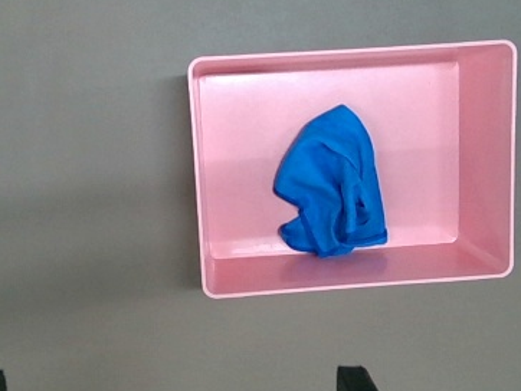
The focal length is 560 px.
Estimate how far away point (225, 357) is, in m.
0.68
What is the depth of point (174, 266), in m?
0.66
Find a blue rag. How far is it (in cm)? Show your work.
Position in the image: (331, 181)
Edge pixels: (314, 118), (337, 254)
Span in pixels = sqrt((337 - 314)^2 + (254 - 118)^2) = 138 px
Actual span: about 15.7 cm
Distance = focal length * actual span / span in pixels = 560 * 15.7 / 138 = 63.7 cm
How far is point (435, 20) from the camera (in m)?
0.63
